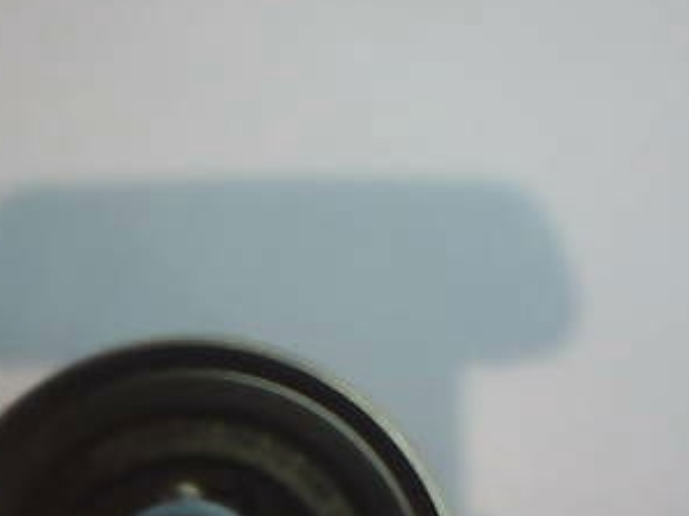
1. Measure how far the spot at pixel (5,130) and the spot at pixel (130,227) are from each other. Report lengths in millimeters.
23 mm
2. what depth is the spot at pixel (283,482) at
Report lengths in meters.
0.101 m
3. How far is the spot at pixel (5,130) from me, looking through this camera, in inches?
5.8 in
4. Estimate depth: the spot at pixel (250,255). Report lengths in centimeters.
14.2 cm
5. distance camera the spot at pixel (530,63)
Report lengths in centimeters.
14.8 cm
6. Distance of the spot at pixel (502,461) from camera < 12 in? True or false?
true
